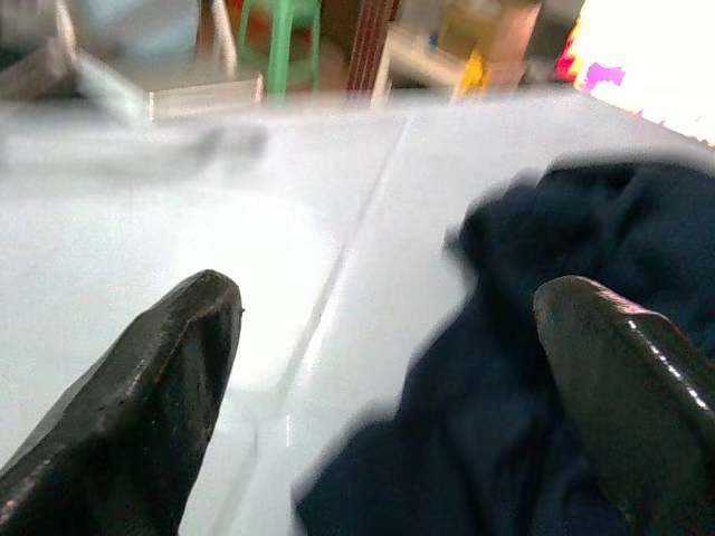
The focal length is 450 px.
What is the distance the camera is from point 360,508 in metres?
0.12

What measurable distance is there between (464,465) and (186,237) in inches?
5.87

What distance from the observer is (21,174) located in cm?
20.9

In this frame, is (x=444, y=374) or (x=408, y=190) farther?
(x=408, y=190)

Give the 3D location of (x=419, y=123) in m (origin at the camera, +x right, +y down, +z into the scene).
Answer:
(0.048, -0.110, 0.353)

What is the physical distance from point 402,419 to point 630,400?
8.2cm

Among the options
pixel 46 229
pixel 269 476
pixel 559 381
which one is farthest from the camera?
pixel 46 229

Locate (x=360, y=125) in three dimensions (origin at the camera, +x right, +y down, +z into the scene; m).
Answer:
(0.002, -0.100, 0.325)

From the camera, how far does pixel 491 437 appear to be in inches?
5.19

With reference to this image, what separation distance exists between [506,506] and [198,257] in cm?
14.9

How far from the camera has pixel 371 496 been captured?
0.406 ft

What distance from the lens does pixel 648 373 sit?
0.217 feet

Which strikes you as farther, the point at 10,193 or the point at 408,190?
the point at 408,190

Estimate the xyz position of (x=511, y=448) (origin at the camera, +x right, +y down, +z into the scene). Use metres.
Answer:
(0.044, 0.052, 0.128)

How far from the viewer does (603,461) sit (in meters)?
0.08

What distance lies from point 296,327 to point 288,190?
0.308 feet

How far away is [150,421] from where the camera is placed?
61 mm

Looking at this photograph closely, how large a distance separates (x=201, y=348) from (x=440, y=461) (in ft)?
0.28

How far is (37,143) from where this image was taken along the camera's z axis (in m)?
0.23

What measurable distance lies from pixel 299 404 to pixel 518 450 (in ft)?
0.23

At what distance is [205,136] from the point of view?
0.878ft

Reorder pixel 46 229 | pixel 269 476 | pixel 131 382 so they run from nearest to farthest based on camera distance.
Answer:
pixel 131 382, pixel 269 476, pixel 46 229

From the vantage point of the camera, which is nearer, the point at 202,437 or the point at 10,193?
the point at 202,437
